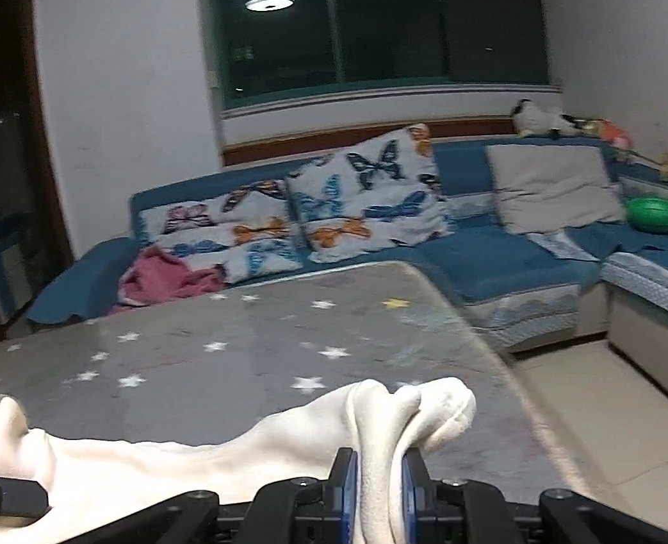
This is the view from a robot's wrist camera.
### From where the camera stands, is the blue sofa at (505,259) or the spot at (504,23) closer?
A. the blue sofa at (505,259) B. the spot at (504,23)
A. the blue sofa at (505,259)

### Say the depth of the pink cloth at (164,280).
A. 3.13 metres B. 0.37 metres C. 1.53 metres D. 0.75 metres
C. 1.53 metres

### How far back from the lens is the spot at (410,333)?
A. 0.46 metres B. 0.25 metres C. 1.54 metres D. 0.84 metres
A. 0.46 metres

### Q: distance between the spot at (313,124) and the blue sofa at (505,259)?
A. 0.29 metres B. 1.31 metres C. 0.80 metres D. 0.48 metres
B. 1.31 metres

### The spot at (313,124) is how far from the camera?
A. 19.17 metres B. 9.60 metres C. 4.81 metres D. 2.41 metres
D. 2.41 metres

